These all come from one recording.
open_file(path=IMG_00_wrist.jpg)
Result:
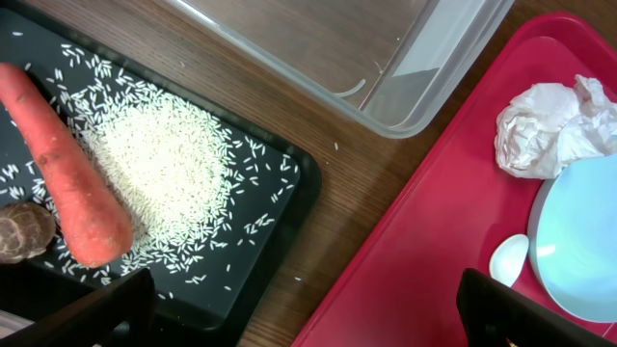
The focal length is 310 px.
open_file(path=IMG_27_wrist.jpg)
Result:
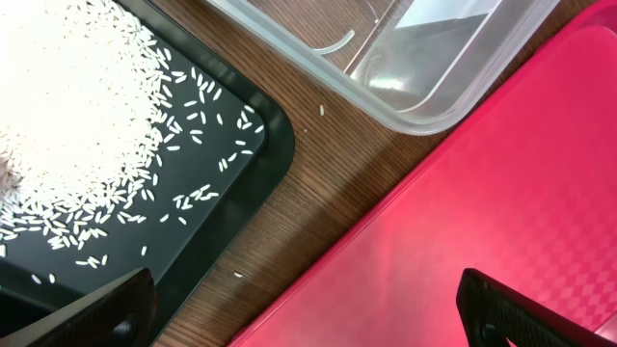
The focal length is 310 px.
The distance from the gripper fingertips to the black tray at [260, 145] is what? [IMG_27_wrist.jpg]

About 10.4 cm.

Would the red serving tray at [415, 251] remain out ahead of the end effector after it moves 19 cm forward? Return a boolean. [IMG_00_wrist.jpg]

False

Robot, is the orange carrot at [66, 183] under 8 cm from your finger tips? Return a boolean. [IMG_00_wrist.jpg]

False

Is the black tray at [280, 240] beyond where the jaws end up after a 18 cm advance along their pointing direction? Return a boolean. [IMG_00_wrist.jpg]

False

